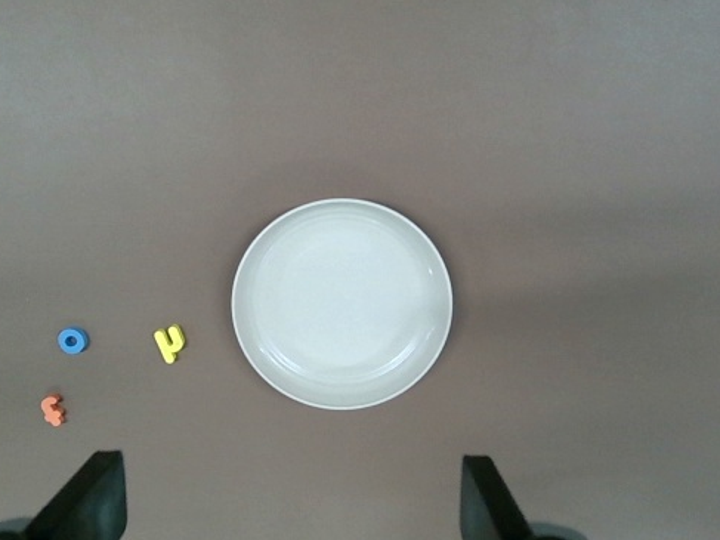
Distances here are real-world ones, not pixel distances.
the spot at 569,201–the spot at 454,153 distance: 0.115 m
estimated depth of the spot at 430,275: 0.523 m
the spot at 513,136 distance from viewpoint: 0.507 m
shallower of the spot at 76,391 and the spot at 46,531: the spot at 46,531
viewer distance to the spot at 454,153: 0.508 m
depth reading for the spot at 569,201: 0.523 m
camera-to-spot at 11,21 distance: 0.468 m
